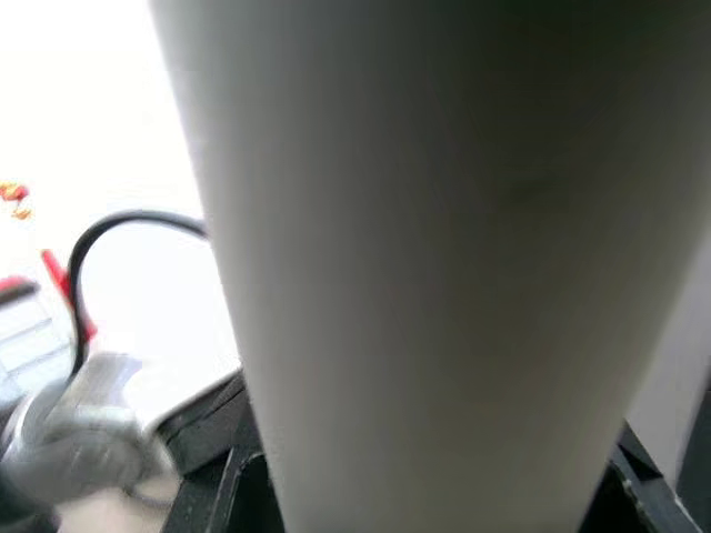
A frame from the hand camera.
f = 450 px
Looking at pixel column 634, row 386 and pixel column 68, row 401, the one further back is pixel column 68, row 401.
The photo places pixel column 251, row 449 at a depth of 6.7cm.
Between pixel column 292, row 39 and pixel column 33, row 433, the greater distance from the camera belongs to pixel column 33, row 433.
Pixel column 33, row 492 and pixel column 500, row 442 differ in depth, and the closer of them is pixel column 500, row 442.
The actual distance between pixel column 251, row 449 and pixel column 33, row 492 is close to 23.4cm.
